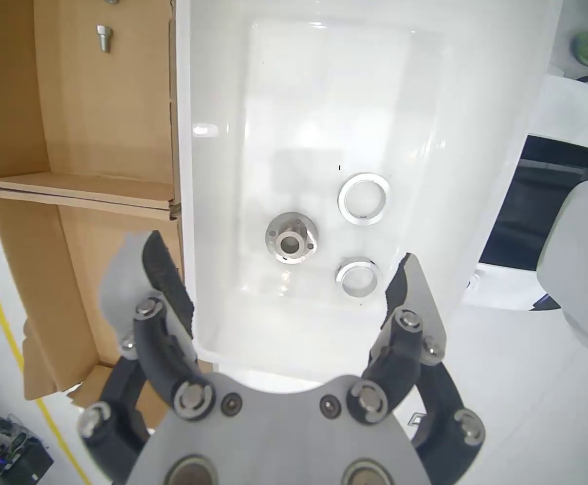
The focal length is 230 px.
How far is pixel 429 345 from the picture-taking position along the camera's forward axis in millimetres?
81

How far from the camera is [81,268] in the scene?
0.968ft

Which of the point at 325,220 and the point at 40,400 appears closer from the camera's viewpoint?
the point at 325,220

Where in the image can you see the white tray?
(211, 128)

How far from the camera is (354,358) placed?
1.009 ft

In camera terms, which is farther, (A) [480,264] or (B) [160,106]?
(A) [480,264]

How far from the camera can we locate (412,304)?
3.68 inches

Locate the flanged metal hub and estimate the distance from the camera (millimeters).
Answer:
[291, 238], 235 millimeters

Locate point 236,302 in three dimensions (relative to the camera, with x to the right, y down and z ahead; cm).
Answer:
(-7.3, 7.6, 29.0)

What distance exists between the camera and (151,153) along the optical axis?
0.23 metres

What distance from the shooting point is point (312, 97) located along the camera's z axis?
0.675ft

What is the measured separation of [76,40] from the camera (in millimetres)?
197

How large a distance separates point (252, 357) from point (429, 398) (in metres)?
0.19

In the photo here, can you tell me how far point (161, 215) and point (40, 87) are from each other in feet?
0.75

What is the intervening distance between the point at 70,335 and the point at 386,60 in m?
0.52

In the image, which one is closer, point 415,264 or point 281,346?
point 415,264

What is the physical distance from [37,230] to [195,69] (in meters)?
0.30

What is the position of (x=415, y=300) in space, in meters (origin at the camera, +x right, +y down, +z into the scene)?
(0.049, 0.024, 0.095)

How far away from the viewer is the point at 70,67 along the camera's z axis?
0.679 ft
